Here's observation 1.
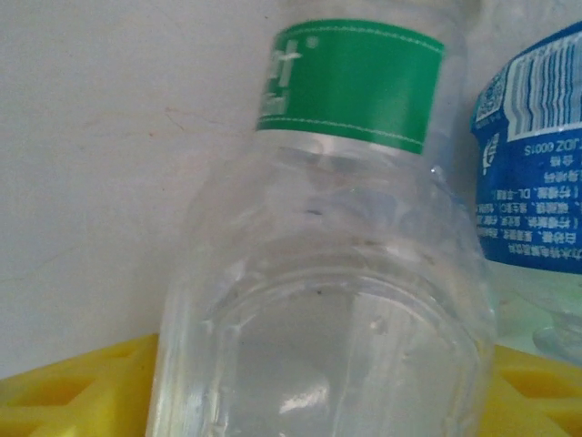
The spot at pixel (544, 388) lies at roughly 7 cm from the camera.
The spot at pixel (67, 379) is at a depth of 7 cm.
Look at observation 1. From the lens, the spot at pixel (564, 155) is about 7 cm away.
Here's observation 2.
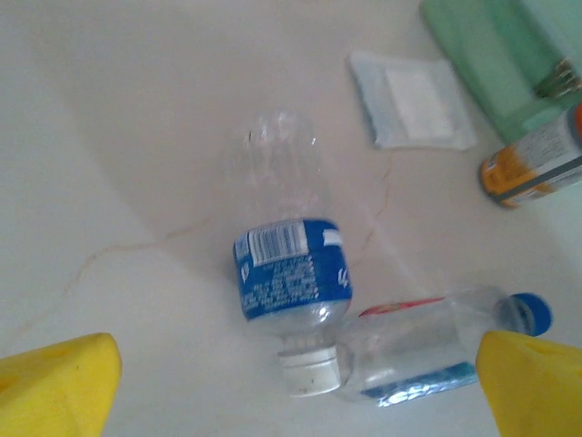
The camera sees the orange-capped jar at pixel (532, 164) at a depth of 28 cm.
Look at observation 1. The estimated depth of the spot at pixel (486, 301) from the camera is 11 cm.
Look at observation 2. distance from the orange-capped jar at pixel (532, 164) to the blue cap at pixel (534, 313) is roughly 11 cm
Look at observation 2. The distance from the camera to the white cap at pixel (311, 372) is 18 cm.
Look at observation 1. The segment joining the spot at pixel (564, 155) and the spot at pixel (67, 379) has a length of 11 cm.
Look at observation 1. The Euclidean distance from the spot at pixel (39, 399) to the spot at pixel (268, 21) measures 10 cm.
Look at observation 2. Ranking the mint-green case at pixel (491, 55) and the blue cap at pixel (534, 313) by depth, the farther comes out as the mint-green case.
